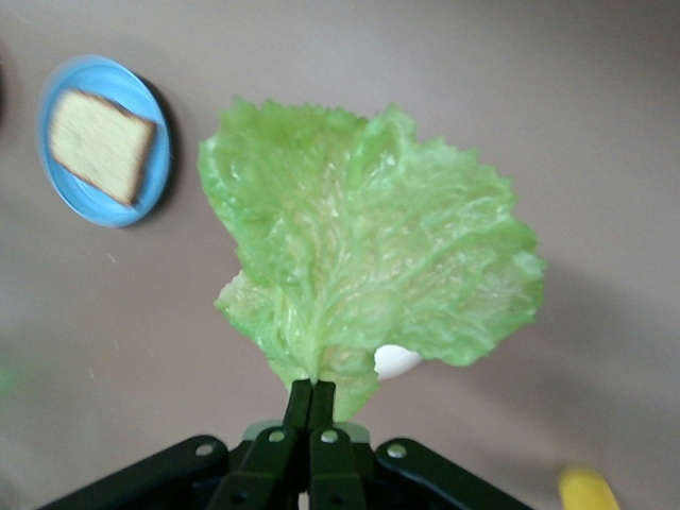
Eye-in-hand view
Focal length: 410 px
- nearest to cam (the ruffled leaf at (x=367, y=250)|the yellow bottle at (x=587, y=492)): the ruffled leaf
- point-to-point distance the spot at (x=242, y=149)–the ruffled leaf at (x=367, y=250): 6 centimetres
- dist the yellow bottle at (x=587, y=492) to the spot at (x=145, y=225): 58 centimetres
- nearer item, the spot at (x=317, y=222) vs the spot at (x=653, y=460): the spot at (x=317, y=222)
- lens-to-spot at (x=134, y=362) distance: 59 centimetres
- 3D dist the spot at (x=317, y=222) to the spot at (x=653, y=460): 46 centimetres
